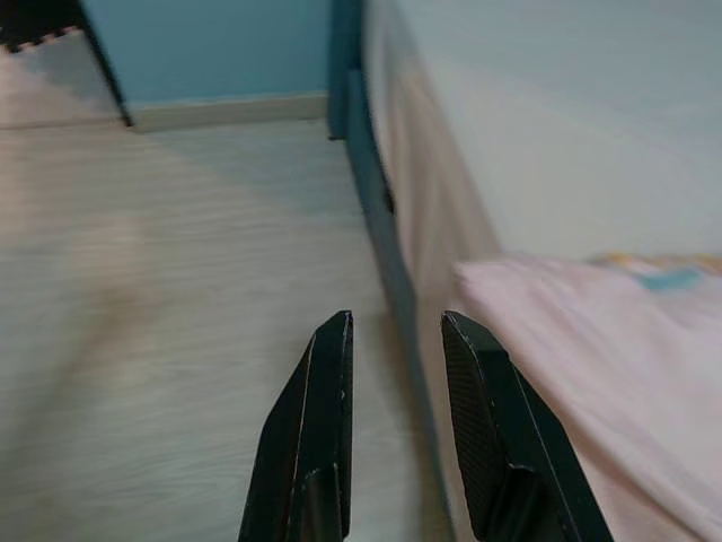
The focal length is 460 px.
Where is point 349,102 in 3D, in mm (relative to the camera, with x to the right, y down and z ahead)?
(-21, -305, 866)

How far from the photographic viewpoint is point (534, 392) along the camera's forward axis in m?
0.084

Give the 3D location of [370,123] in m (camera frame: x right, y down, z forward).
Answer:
(0.017, -0.232, 0.759)

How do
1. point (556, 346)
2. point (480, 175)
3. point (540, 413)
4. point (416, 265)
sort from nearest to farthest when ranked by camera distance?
point (540, 413)
point (556, 346)
point (480, 175)
point (416, 265)

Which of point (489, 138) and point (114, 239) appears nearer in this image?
point (489, 138)

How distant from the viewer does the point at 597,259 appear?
15.89 inches

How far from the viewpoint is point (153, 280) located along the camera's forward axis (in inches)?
33.74

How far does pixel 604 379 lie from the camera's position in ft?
0.730

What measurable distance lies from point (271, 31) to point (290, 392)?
92.5 centimetres

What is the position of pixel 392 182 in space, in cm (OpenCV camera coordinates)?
(4.5, -11.5, 64.6)

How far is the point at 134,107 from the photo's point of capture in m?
0.939

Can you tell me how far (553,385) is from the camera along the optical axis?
22.5 centimetres

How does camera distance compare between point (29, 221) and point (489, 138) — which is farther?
point (29, 221)

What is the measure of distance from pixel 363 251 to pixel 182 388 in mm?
416

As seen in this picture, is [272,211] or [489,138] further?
[272,211]

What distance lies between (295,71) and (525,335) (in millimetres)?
871

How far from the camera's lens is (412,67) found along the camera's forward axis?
1.833 feet

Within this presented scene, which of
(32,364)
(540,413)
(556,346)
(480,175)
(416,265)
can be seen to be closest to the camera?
(540,413)

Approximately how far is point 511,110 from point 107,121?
2.918 ft

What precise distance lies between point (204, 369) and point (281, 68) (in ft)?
2.012

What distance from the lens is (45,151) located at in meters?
0.953

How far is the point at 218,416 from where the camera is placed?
78.7 centimetres

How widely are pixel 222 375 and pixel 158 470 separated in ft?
0.598
